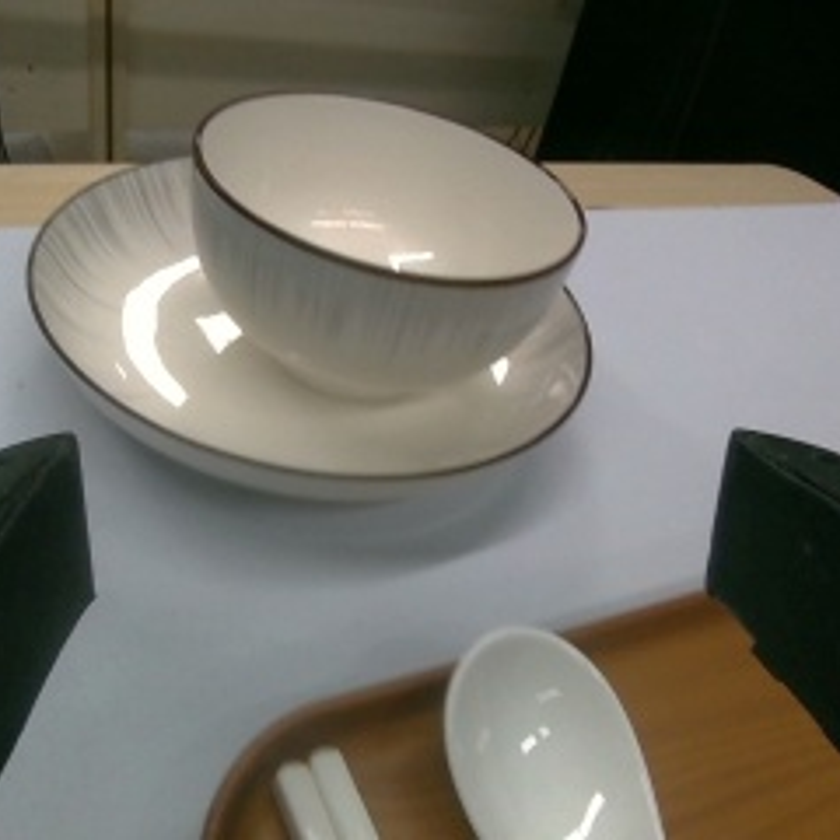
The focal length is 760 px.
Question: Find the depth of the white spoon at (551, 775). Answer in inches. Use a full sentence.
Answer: The camera sees the white spoon at (551, 775) at a depth of 5.8 inches.

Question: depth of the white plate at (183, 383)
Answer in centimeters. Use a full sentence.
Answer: In this image, the depth of the white plate at (183, 383) is roughly 24.0 centimeters.

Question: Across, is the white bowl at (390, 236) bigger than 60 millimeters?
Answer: Yep.

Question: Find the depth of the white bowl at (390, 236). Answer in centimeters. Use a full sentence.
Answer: In camera coordinates, the white bowl at (390, 236) has a depth of 26.5 centimeters.

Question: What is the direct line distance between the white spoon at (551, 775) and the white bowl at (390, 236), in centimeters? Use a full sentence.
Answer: Measured in 3D, the distance from the white spoon at (551, 775) to the white bowl at (390, 236) is 17.9 centimeters.

